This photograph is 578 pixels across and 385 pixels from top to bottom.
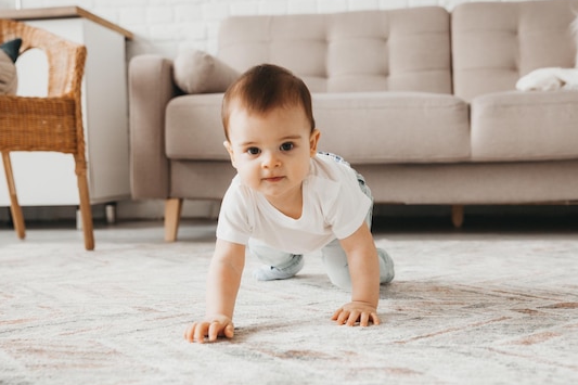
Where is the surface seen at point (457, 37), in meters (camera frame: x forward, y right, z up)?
(2.65, 0.69, 0.64)

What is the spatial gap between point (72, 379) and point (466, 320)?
23.1 inches

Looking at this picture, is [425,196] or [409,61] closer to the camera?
[425,196]

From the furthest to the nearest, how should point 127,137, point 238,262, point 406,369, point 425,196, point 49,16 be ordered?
point 127,137
point 49,16
point 425,196
point 238,262
point 406,369

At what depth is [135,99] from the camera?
2.16 m

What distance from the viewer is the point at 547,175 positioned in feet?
6.67

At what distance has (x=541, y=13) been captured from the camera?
259 cm

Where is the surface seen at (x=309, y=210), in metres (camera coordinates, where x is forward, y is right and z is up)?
(1.06, 0.03, -0.03)

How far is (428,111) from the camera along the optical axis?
202 centimetres

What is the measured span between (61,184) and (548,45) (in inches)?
80.9

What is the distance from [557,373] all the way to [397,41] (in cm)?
211

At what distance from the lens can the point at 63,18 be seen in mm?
2529

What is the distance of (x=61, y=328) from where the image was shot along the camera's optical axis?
3.29 feet

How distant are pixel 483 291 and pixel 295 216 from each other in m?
0.42

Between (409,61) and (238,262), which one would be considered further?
(409,61)

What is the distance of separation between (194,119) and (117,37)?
1.05m

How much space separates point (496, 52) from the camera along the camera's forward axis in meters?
2.60

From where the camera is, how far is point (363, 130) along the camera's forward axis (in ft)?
6.68

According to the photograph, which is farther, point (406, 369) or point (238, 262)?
point (238, 262)

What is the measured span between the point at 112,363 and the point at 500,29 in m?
2.29

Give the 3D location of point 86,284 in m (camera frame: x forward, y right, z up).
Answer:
(1.41, -0.44, -0.20)

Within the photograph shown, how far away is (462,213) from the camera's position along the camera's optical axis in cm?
260

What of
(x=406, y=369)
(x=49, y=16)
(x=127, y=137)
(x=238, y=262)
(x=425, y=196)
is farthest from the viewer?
(x=127, y=137)
